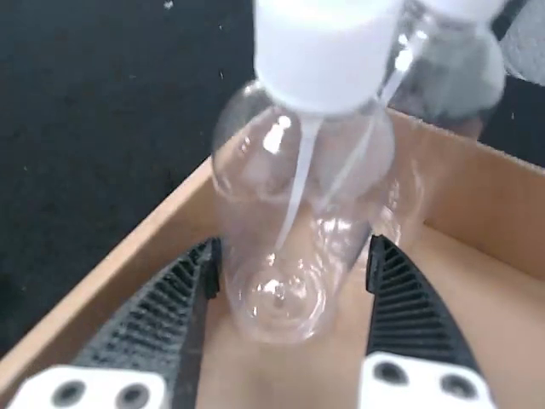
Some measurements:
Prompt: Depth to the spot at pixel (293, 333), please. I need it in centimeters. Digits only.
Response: 15

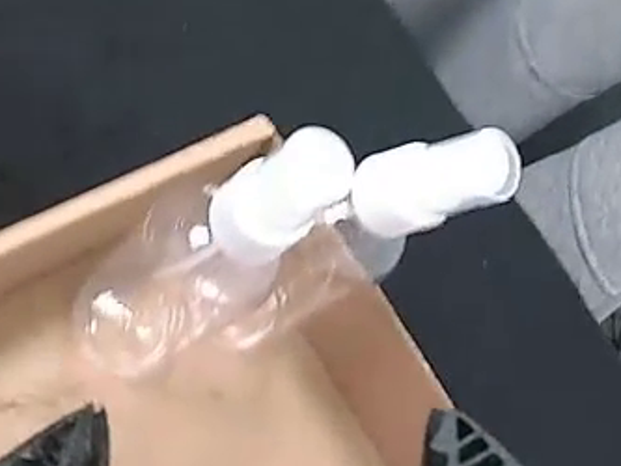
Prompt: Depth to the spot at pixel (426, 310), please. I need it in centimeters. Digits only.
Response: 38

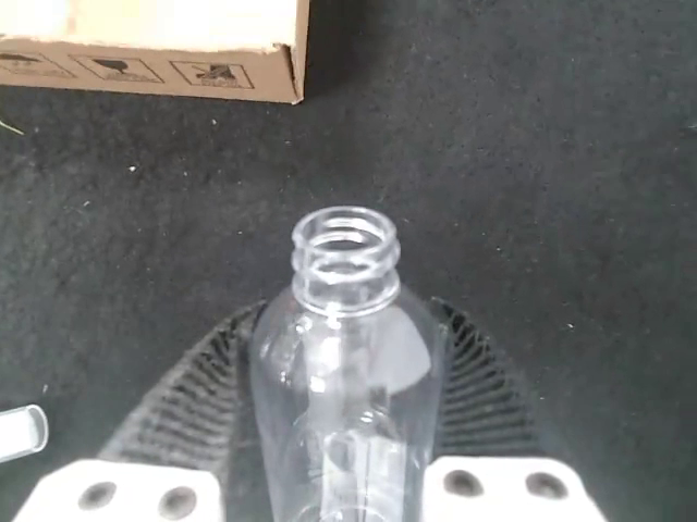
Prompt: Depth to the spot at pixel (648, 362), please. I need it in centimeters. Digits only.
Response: 19

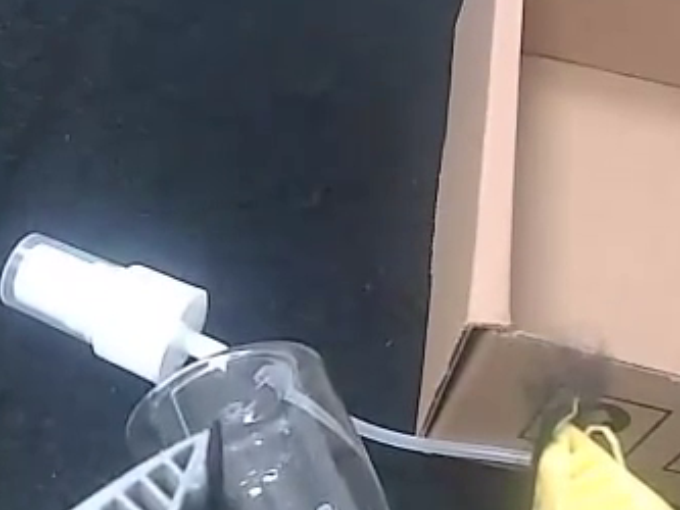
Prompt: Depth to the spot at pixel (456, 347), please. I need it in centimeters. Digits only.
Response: 19

